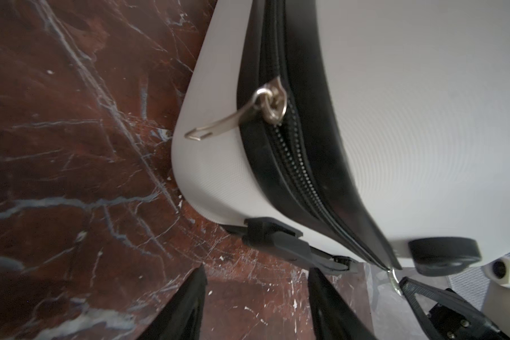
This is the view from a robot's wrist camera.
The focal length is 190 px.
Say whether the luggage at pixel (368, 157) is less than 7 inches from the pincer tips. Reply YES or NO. YES.
